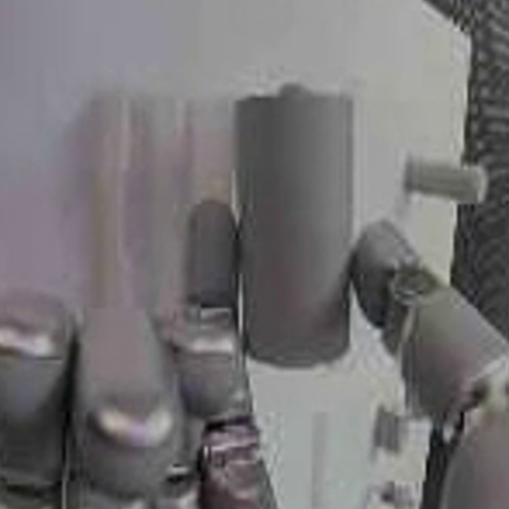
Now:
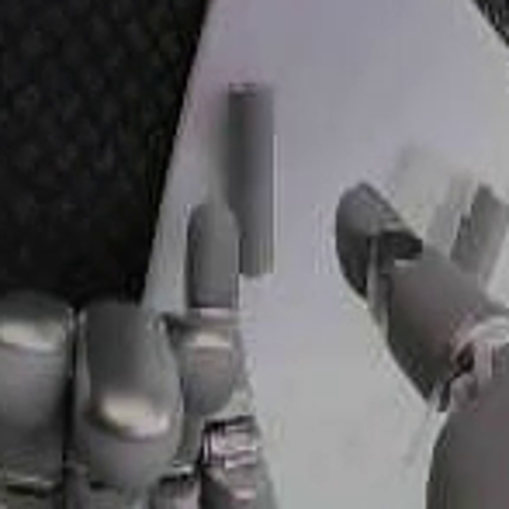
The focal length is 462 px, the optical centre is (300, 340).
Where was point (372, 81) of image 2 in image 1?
out of view
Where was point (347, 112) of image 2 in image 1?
out of view
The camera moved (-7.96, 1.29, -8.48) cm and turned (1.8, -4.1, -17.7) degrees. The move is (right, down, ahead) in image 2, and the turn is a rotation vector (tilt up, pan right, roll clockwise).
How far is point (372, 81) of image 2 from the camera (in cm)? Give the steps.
Match in image 1: out of view, so can't triangulate
Depth ≈ 17.8 cm
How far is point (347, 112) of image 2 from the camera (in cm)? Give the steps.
Match in image 1: out of view, so can't triangulate
Depth ≈ 17.7 cm
